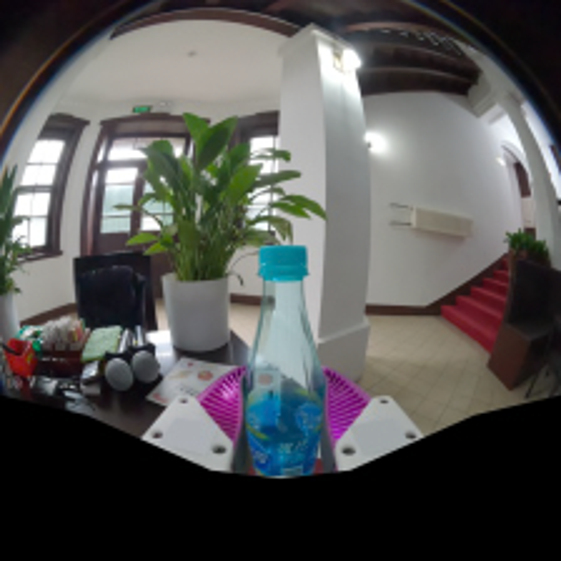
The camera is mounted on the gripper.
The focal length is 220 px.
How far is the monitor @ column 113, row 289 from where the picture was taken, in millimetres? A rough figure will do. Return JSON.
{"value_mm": 680}
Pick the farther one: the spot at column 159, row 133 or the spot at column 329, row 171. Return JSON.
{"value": "spot at column 159, row 133"}
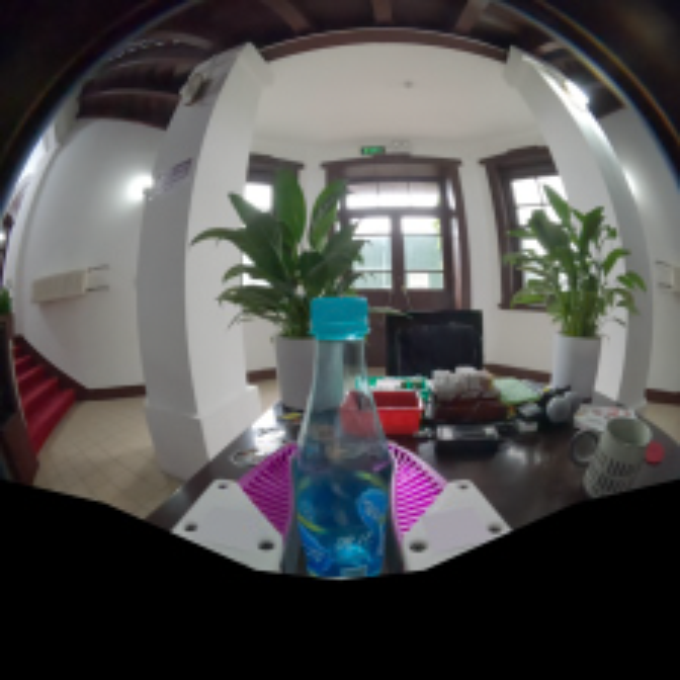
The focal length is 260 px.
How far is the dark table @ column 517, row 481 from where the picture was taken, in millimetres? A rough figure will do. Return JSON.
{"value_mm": 246}
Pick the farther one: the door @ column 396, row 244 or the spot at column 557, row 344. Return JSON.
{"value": "door @ column 396, row 244"}
